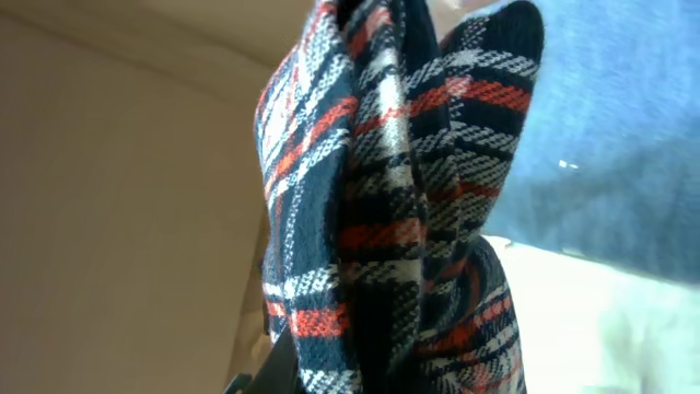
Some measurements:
(1) camera to the point at (55, 138) distance pls
Report lengths in centimeters. Just the number.
Solution: 66.7
(2) camera to the point at (538, 215) distance pls
Report lengths in centimeters. Just the number.
Solution: 22.7
(3) camera to the point at (251, 242) distance pls
Report lengths in centimeters. Just the number.
Solution: 83.9
(4) camera to the point at (572, 205) distance pls
Report lengths in centimeters. Just the number.
Solution: 20.8
(5) camera to the point at (397, 84) distance pls
Report lengths in centimeters. Just the number.
Solution: 6.3
